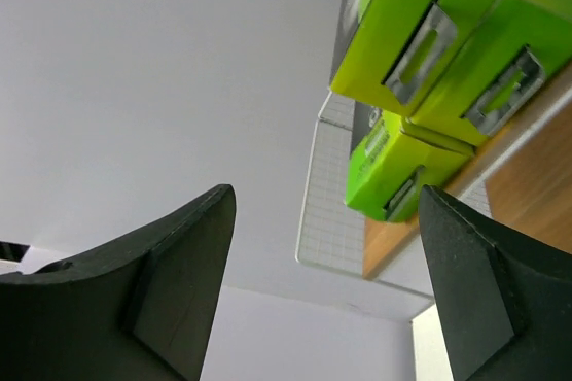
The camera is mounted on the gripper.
Is my end effector aligned on the green box @ x=401, y=158 inside 5 cm?
Answer:
no
Is my end effector aligned on the lime-green box @ x=536, y=27 inside 4.4 cm?
Answer:
no
Ignoring left-right and up-down, how far ahead of the fingers along the gripper's pointing direction is the lime-green box @ x=536, y=27? Tell me briefly.
Answer:
Still 8.4 cm.
How far into the scene is the green box @ x=401, y=158, counting from the camera? Tell me briefly.
Answer:
Estimated at 27.1 cm.
